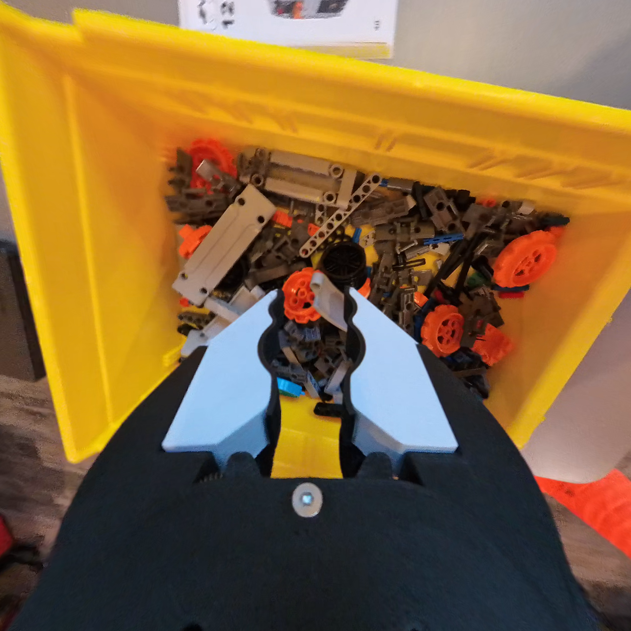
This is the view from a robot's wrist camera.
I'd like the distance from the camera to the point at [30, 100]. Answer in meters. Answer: The point at [30, 100] sits about 0.101 meters away.
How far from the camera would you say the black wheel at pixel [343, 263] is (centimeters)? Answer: The depth is 17.5 centimeters.
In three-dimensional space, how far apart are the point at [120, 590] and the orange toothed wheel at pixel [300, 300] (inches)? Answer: My estimate is 6.1 inches.
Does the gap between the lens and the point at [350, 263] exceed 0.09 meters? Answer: yes
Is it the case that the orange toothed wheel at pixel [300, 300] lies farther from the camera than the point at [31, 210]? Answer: yes
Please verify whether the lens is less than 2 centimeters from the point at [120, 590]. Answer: no
